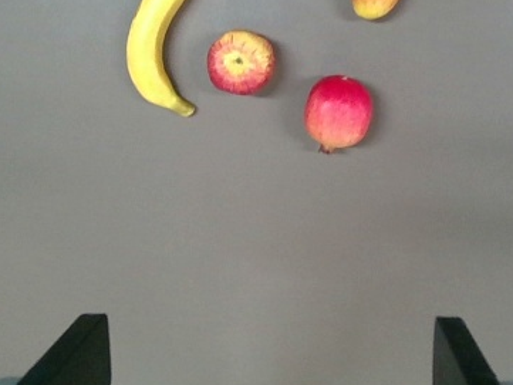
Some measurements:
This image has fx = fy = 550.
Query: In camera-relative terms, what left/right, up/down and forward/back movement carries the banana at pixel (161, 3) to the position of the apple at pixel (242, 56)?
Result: 93 millimetres to the right / 63 millimetres down / 26 millimetres back.
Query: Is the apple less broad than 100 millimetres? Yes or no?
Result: Yes.
